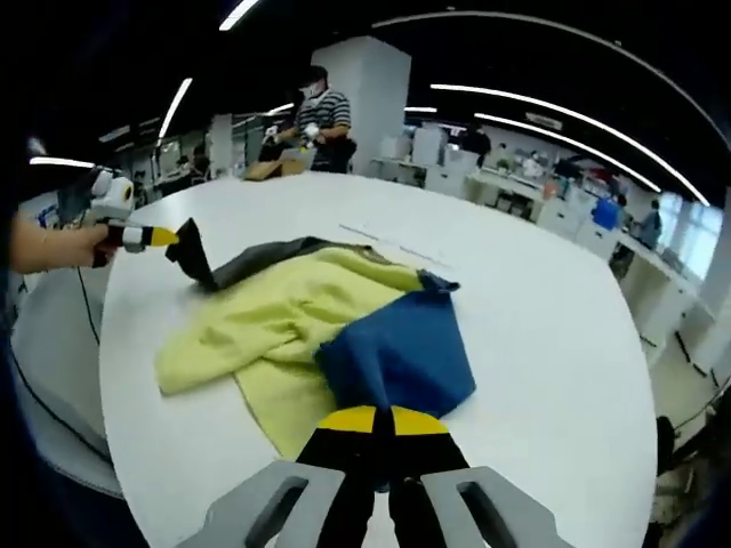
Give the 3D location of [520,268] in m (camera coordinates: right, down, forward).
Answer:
(0.293, -0.048, 0.435)

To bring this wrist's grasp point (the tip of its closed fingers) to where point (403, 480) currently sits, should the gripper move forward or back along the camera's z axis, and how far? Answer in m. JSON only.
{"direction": "back", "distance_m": 0.072}

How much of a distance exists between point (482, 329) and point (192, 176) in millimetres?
4958

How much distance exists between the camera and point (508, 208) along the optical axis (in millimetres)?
3905

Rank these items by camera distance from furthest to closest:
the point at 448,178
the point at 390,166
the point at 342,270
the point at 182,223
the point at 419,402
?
the point at 390,166 → the point at 448,178 → the point at 182,223 → the point at 342,270 → the point at 419,402

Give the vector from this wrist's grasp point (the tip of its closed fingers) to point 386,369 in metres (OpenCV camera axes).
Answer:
(-0.004, 0.009, 0.068)

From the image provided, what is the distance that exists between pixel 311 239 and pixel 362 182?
71.2 cm

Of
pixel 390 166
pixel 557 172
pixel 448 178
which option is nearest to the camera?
pixel 448 178

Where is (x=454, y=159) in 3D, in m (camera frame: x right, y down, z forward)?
(0.739, -1.283, 2.005)

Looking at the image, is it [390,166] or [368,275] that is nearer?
[368,275]

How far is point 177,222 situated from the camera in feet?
1.937

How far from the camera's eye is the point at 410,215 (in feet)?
2.081

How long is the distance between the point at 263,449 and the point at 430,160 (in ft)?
8.404

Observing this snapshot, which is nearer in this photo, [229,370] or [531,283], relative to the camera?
[229,370]

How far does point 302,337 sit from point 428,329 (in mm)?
134

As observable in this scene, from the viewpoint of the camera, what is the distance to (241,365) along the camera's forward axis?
0.206 m

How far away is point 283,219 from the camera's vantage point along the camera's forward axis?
561 mm

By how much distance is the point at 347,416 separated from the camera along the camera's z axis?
0.095 m

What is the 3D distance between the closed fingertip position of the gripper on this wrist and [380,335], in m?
0.090

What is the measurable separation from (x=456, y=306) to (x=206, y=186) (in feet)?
5.196

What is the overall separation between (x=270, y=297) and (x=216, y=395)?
143mm

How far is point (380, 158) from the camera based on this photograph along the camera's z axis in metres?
2.458

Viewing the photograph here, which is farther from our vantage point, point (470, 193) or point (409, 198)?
point (470, 193)

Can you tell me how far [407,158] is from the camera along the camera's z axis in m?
2.376

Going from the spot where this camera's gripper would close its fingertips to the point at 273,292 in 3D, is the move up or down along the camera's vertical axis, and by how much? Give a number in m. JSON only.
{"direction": "up", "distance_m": 0.054}

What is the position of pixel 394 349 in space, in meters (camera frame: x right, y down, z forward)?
(0.015, 0.051, 0.208)

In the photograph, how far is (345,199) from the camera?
2.418 ft
